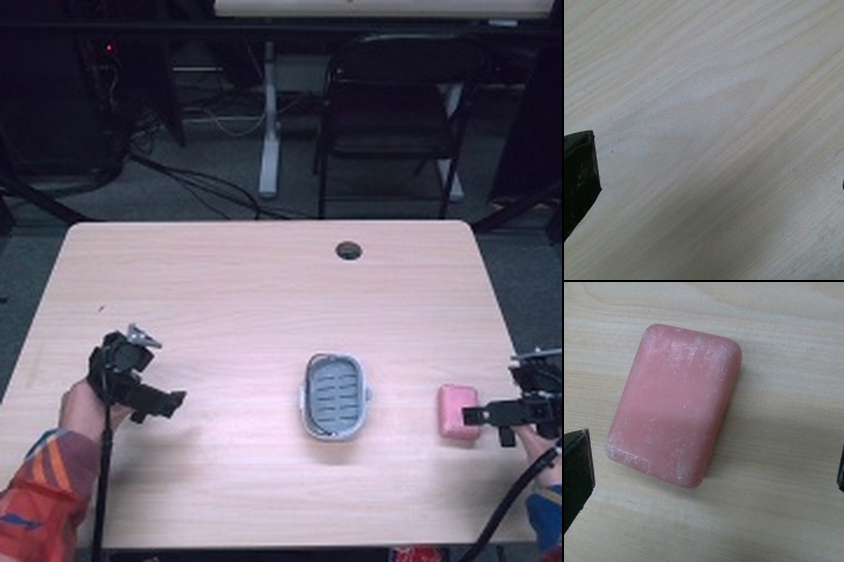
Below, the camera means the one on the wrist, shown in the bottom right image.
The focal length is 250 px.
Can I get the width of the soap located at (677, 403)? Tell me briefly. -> About 0.052 m.
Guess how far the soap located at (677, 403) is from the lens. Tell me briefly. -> About 0.122 m from the camera.
